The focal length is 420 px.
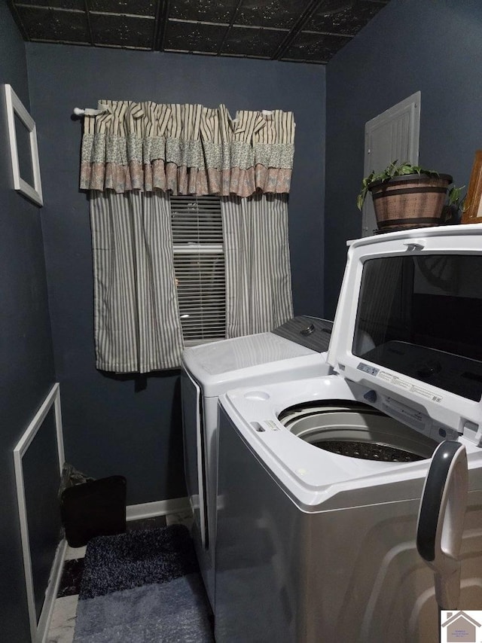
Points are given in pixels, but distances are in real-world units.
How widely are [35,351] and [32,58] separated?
146cm

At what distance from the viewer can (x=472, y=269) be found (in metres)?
0.93

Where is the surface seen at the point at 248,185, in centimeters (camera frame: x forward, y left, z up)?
(227, -4, 74)

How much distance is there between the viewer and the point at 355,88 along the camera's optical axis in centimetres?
212

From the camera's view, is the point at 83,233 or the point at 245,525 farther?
the point at 83,233

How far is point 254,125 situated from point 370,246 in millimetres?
1316

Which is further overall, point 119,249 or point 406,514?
point 119,249

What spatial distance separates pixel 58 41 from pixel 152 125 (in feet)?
1.96

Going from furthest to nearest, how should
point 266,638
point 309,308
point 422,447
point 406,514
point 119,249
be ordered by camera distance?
1. point 309,308
2. point 119,249
3. point 422,447
4. point 266,638
5. point 406,514

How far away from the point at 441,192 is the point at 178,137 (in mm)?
1377

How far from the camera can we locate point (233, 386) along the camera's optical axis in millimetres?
1505

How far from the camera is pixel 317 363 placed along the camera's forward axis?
1562 millimetres

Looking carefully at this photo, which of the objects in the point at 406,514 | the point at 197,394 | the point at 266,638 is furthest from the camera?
the point at 197,394

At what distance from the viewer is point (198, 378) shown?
5.20 feet

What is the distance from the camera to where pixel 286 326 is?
83.7 inches

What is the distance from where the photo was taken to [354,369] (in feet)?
4.27

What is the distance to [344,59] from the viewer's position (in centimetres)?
221

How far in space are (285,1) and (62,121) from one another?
1204 millimetres

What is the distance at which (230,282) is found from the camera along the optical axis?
7.78ft

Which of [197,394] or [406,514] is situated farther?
[197,394]

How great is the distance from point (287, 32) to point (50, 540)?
267 centimetres

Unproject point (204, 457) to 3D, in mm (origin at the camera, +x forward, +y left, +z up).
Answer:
(1595, 139, -518)

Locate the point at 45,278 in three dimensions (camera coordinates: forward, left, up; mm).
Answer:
(2201, 1027, 224)
